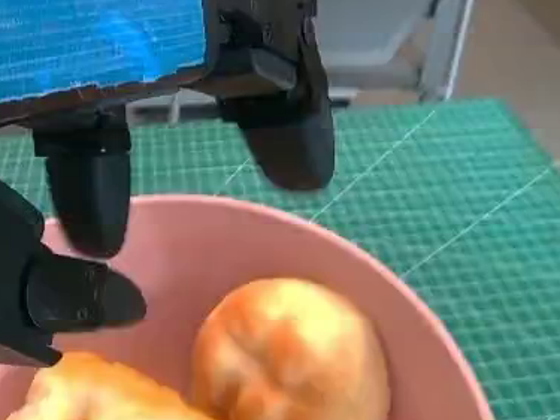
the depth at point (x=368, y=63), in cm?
101.6
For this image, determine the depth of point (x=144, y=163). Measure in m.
0.402
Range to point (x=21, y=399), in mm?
223
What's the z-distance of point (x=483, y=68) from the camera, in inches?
74.9
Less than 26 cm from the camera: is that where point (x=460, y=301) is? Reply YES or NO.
NO.
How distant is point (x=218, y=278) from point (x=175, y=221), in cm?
3.2
